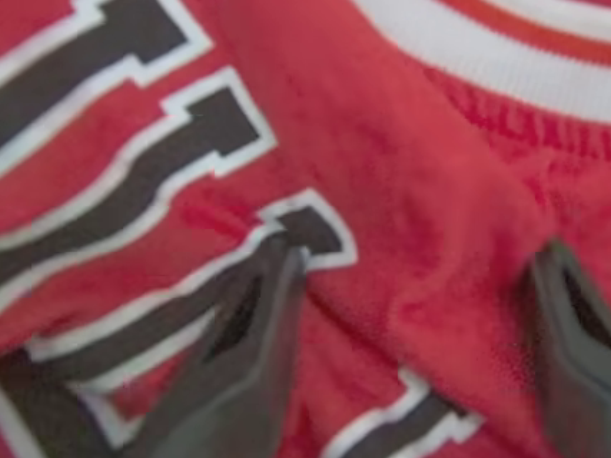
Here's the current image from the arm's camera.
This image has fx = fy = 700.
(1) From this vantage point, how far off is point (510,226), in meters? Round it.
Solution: 0.09 m
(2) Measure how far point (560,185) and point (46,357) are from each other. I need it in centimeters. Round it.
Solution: 7 cm
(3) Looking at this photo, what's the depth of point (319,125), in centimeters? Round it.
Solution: 9 cm
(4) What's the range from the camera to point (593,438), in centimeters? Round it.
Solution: 7 cm
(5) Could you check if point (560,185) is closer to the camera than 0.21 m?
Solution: Yes
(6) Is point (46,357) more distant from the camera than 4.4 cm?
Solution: Yes
